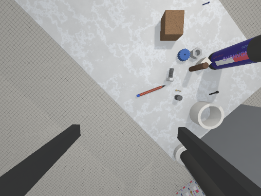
Can you tell how far the pen @ (150, 90) is from the camera?
about 370 mm
Find the distance between point (151, 195) and the box @ (172, 25).
about 1849 mm
How far do you reckon the bolt @ (170, 75) is from the pen @ (150, 90)?
about 90 mm
